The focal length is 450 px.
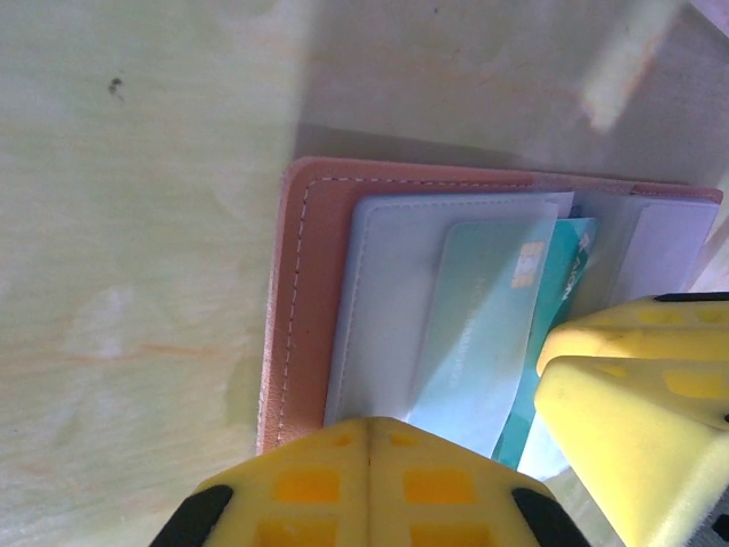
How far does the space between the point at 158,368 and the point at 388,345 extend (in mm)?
41

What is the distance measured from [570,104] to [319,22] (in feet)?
0.21

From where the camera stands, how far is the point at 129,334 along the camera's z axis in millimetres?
68

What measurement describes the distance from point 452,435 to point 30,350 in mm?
89

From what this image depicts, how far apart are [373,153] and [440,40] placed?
0.074 ft

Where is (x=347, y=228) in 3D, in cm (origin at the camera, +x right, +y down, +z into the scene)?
(-0.3, -0.8, 7.6)

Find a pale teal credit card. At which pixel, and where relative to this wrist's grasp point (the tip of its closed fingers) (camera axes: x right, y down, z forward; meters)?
(478,331), offset (0.025, -0.017, 0.006)

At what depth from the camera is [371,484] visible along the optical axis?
0.07m

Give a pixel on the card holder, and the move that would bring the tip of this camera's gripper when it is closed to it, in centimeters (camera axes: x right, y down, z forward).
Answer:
(302,296), offset (-1.2, -2.6, -1.8)

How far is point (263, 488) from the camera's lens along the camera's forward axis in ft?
0.21

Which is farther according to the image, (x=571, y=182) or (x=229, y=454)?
(x=571, y=182)

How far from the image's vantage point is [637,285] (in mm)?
137

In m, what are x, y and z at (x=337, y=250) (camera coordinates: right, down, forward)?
(-0.005, -0.004, 0.077)

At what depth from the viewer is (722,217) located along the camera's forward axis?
0.573ft

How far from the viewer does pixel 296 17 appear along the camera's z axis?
6.3 centimetres

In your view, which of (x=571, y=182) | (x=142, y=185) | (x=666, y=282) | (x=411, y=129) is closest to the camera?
(x=142, y=185)

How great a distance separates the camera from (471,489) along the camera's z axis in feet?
0.21

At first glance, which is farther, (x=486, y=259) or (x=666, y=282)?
(x=666, y=282)

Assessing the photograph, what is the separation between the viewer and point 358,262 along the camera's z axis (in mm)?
77
